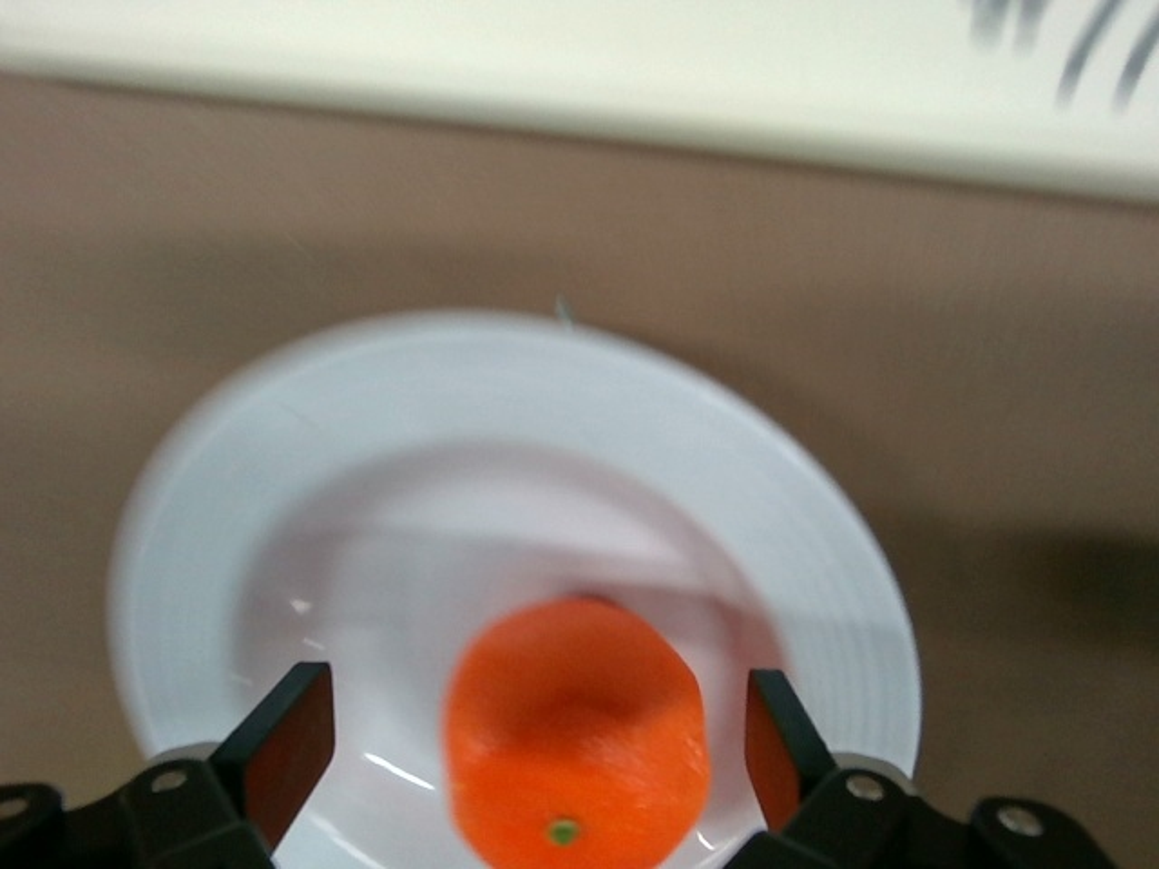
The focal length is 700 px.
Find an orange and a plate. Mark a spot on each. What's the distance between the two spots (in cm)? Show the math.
Orange: at (573, 725), depth ≈ 16.9 cm
Plate: at (401, 480), depth ≈ 19.0 cm
Gap across the image ≈ 7.4 cm
Depth gap = 19.0 - 16.9 = 2.1 cm
Straight-line distance = √(gap across the image² + depth gap²) = √(7.4² + 2.1²) = 7.7 cm
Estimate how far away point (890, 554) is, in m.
0.193
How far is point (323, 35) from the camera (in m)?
0.166
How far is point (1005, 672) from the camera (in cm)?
19.8
